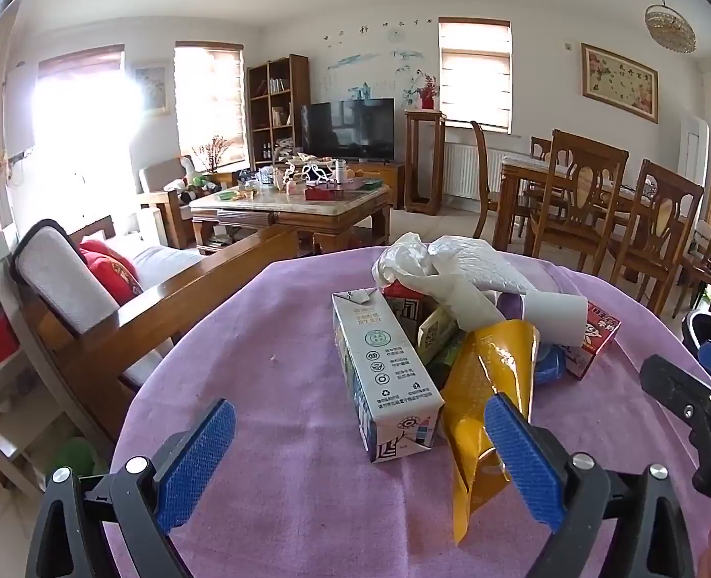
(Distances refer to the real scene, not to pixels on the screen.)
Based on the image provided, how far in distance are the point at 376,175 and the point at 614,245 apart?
2.333 m

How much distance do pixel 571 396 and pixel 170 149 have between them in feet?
11.500

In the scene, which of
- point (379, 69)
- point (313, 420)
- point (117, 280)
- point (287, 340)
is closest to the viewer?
point (313, 420)

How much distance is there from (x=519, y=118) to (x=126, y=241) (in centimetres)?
363.5

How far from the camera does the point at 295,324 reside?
0.273 m

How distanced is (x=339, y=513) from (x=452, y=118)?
3.565 metres

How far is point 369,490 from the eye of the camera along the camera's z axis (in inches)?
5.37

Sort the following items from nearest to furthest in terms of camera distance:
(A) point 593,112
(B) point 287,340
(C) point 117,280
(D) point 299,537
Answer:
(D) point 299,537, (B) point 287,340, (C) point 117,280, (A) point 593,112

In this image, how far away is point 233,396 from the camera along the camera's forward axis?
0.657 ft

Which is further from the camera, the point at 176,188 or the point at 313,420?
the point at 176,188

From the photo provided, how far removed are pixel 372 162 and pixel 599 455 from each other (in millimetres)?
3382

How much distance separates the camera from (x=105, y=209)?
2.073 metres

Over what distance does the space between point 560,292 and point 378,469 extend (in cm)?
29.8

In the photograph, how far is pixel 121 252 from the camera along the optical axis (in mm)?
1487

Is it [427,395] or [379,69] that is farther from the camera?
[379,69]

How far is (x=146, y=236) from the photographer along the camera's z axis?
2.283 meters

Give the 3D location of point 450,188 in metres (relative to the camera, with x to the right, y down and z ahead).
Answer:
(1.012, -1.095, 3.139)

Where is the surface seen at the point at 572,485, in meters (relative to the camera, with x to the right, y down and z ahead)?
(0.054, 0.047, 0.051)

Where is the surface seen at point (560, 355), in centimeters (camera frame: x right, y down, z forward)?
(13.6, 4.2, 17.1)

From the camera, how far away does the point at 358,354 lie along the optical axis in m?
0.160

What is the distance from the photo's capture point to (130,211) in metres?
2.328

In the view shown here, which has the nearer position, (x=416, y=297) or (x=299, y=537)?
(x=299, y=537)

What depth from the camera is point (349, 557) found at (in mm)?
103
